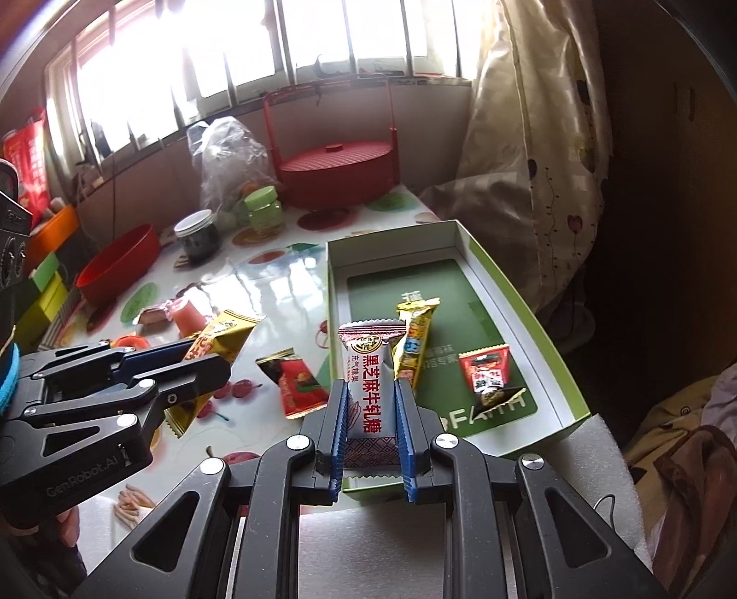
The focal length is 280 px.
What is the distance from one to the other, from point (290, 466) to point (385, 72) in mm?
750

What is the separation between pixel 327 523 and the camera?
0.437 ft

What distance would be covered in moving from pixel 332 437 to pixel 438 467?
33 millimetres

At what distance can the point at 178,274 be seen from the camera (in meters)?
0.367

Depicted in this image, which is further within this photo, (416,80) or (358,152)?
(416,80)

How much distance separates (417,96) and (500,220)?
0.361m

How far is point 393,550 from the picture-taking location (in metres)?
0.118

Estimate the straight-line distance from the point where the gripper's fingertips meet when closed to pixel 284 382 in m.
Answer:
0.088

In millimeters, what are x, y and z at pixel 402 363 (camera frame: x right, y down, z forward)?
(23, 33, 184)

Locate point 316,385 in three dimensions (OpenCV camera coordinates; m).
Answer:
(-0.038, 0.053, 0.201)

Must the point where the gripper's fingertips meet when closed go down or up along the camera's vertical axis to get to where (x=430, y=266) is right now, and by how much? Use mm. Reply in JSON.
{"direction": "up", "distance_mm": 86}

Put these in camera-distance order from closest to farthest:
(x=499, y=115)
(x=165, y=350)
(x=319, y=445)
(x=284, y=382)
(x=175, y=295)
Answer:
(x=319, y=445)
(x=165, y=350)
(x=284, y=382)
(x=175, y=295)
(x=499, y=115)

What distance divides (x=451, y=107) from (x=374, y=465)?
763mm

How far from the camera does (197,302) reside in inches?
12.05

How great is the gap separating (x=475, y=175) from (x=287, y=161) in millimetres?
439

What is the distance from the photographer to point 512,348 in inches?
7.92

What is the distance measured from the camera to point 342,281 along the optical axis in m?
0.292

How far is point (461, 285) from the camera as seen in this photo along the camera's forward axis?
26.3 centimetres

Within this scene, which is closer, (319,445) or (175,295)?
(319,445)

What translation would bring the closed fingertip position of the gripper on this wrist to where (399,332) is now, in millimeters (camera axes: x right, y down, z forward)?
(14, -28, 1)

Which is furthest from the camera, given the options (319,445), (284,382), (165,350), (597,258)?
(597,258)

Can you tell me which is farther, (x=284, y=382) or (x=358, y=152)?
(x=358, y=152)

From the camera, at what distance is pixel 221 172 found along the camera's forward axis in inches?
15.80

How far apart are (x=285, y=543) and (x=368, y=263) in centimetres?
28.5

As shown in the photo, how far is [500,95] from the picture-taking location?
1.520ft

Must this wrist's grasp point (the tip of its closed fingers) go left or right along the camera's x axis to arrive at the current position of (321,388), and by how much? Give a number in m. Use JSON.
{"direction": "left", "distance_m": 0.035}

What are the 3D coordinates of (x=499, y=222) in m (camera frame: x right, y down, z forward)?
(0.278, -0.191, 0.531)
